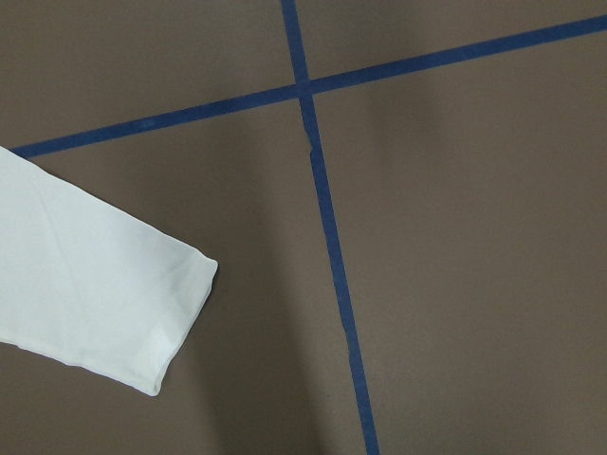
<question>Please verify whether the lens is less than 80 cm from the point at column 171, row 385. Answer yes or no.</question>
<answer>Yes</answer>
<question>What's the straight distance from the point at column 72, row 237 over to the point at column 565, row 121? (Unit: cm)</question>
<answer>37.4 cm</answer>
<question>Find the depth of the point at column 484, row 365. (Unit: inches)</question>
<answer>12.9 in</answer>
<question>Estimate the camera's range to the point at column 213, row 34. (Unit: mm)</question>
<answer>317 mm</answer>
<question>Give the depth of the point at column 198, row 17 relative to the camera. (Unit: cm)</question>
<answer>31.7 cm</answer>
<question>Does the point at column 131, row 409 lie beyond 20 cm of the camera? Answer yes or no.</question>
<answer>Yes</answer>
